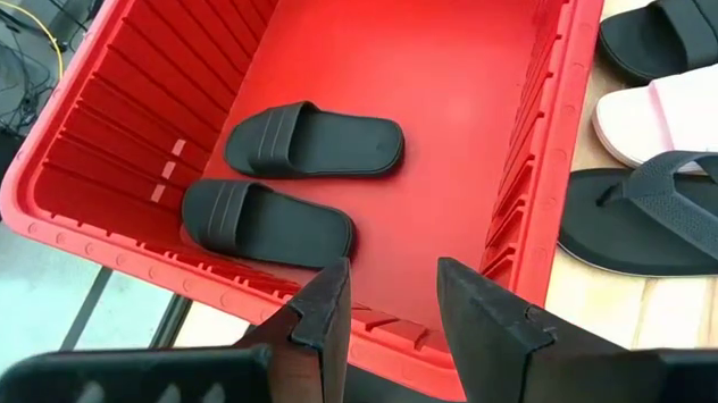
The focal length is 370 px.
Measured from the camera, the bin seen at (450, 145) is 45.6 cm away.
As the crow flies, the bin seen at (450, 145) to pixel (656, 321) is 27.6 cm.
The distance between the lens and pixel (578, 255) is 37.3 cm.
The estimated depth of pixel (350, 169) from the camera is 45.2 cm.
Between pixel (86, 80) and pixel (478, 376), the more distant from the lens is pixel (86, 80).
